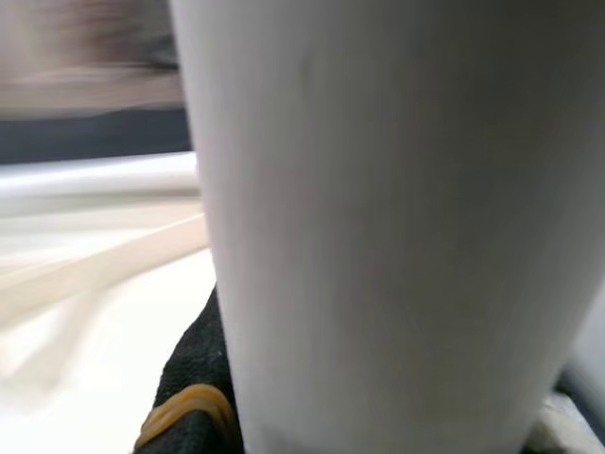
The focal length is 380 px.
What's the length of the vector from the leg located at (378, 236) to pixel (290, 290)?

0.6 in

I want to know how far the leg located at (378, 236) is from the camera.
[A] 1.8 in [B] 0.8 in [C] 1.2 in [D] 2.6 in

A

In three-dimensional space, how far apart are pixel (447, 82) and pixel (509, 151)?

0.4 in

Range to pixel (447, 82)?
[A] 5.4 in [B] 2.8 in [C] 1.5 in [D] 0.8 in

C

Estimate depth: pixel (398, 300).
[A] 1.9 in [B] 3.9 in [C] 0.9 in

A

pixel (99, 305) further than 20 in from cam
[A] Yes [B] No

B

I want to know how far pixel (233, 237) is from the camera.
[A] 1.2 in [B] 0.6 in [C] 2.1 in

C

